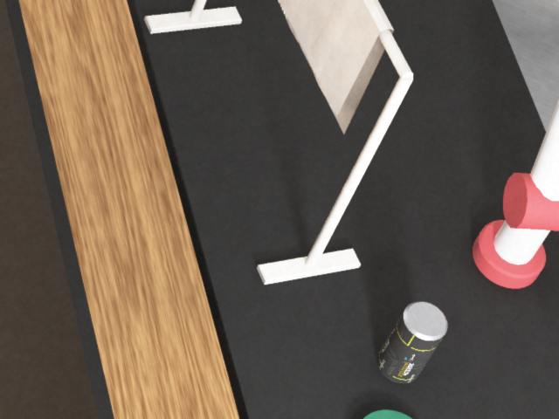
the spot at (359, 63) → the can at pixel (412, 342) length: 0.40 m
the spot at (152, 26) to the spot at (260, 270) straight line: 0.48 m
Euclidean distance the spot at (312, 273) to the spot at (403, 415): 0.26 m
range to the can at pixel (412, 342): 2.68 m
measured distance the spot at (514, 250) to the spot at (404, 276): 0.17 m
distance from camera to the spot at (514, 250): 2.89 m
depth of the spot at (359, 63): 2.59 m
